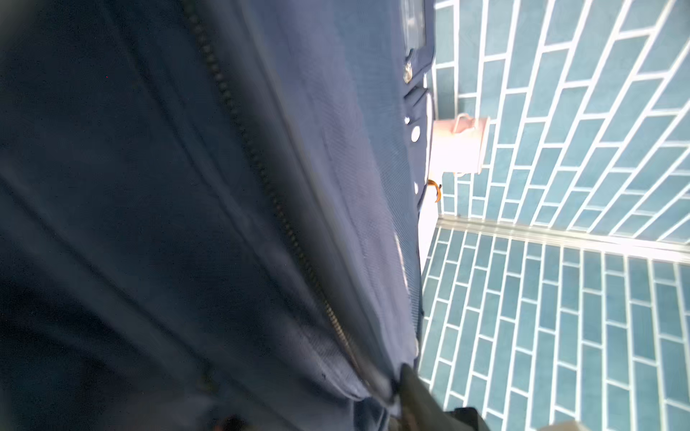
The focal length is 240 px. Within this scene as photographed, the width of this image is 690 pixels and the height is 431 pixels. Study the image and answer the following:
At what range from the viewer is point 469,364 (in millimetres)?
664

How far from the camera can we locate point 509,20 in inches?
15.19

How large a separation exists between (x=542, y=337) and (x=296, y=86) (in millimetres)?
844

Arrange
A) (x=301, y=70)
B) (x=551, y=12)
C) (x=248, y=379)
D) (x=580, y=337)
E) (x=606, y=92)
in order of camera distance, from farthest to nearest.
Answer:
(x=580, y=337)
(x=606, y=92)
(x=551, y=12)
(x=248, y=379)
(x=301, y=70)

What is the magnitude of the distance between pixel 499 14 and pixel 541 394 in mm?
752

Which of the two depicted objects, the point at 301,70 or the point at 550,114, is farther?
the point at 550,114

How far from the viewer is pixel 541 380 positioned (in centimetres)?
59.2

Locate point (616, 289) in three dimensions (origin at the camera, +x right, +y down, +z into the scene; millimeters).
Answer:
(718, 130, 617)

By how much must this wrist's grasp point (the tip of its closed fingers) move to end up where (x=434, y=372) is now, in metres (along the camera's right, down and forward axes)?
(0.281, 0.317, 0.593)

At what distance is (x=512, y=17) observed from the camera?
0.382m

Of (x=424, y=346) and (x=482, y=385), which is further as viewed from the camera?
(x=424, y=346)

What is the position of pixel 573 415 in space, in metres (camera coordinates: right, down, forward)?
(0.539, 0.381, 0.543)

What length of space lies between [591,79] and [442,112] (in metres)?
0.237

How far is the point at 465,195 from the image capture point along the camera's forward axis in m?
0.752

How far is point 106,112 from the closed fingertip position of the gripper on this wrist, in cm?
9.9

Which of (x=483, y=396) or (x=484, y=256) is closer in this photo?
(x=483, y=396)

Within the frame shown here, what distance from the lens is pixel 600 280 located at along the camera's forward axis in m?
0.637

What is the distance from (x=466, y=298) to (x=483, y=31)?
0.627 m

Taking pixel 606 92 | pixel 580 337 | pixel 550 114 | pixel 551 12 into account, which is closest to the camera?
pixel 551 12

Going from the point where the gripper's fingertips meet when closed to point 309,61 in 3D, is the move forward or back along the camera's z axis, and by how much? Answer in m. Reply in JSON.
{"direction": "back", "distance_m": 0.038}

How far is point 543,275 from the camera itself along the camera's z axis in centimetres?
69.3

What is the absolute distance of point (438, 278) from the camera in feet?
2.623

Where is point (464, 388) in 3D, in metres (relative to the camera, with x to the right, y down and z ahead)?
(0.342, 0.384, 0.643)

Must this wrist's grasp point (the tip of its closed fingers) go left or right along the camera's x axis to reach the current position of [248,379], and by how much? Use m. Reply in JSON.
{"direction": "left", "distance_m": 0.027}

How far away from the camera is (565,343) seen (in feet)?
1.988

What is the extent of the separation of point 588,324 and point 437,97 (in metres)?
0.646

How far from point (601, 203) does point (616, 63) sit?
0.340 m
